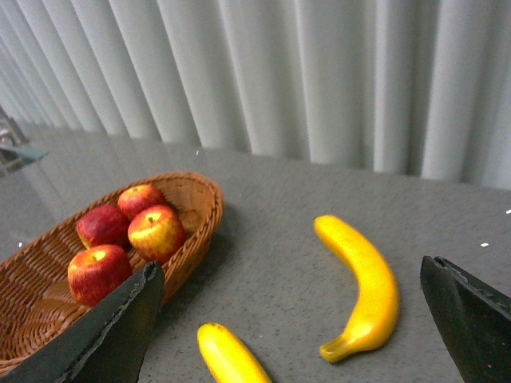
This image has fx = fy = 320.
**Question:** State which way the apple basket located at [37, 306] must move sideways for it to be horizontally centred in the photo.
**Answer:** right

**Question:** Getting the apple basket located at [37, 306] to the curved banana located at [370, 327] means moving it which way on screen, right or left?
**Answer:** right

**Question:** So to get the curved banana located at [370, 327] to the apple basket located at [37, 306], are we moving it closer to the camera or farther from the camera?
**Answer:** farther

